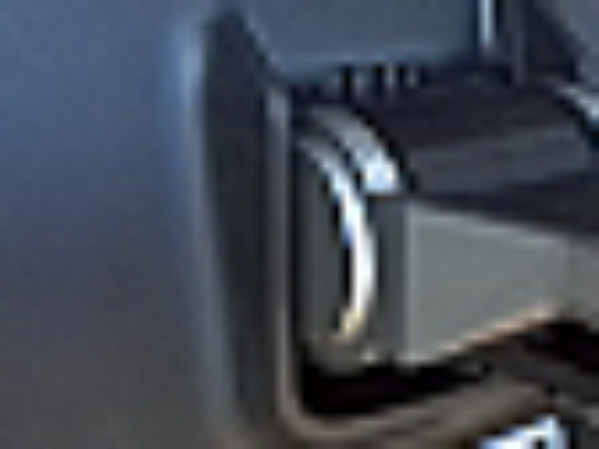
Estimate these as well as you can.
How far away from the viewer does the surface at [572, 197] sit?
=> about 41.9 centimetres
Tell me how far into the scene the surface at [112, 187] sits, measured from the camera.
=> about 46.7 centimetres
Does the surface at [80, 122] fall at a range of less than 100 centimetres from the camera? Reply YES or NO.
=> YES
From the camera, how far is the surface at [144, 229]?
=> about 47.7 centimetres
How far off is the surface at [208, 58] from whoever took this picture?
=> about 48.1 centimetres
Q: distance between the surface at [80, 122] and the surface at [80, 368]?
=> about 11.6 centimetres
